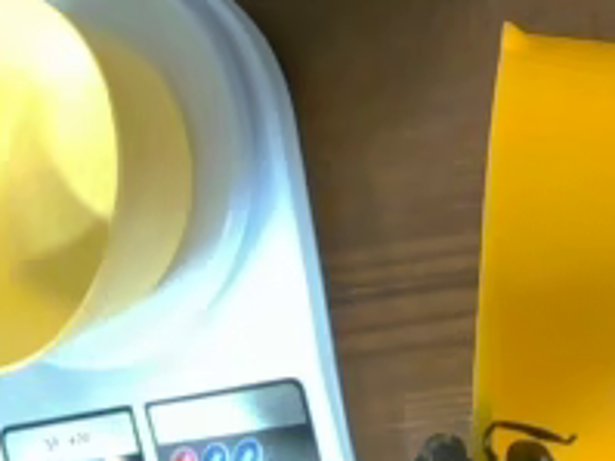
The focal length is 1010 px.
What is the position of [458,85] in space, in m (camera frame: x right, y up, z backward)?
(0.051, 0.049, -0.332)

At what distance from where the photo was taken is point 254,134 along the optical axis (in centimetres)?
34.7

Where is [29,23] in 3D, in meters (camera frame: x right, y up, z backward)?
(-0.090, 0.069, -0.347)

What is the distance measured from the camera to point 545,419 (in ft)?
0.335

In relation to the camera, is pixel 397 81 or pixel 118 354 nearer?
pixel 397 81

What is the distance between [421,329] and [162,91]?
0.380ft

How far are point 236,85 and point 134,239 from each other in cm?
6.6

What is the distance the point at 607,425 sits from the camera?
102 mm

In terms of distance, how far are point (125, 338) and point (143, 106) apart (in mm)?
88

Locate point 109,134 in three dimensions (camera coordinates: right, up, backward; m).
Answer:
(-0.055, 0.028, -0.301)

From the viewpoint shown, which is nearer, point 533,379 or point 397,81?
point 533,379

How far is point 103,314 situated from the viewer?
322mm

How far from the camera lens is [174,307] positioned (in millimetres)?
354

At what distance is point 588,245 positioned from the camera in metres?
0.100

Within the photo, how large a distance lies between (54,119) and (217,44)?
0.069m

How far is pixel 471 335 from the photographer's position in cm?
33.0

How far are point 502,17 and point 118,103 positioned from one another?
0.123m

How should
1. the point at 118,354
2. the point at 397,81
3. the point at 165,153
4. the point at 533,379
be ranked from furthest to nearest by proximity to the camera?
the point at 118,354
the point at 397,81
the point at 165,153
the point at 533,379

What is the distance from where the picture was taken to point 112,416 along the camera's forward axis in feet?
1.274

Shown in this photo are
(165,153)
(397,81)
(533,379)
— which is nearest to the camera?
(533,379)

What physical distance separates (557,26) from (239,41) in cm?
11.2

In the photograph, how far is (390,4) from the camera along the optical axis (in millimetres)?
346
